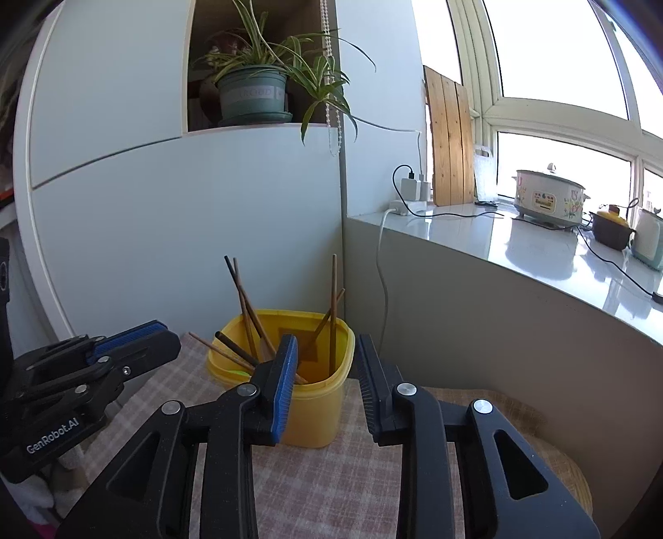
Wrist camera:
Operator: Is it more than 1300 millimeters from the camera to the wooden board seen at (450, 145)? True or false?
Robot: False
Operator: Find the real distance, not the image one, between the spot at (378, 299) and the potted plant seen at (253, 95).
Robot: 470 millimeters
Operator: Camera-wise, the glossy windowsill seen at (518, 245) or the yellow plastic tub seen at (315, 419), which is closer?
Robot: The yellow plastic tub
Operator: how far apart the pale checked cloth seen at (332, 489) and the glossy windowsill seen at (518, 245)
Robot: 475 millimeters
